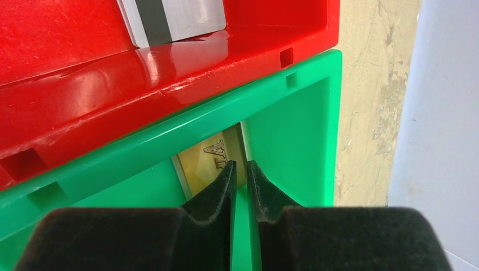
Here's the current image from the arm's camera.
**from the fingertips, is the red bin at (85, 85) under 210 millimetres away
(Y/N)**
Y

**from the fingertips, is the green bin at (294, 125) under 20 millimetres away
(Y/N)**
N

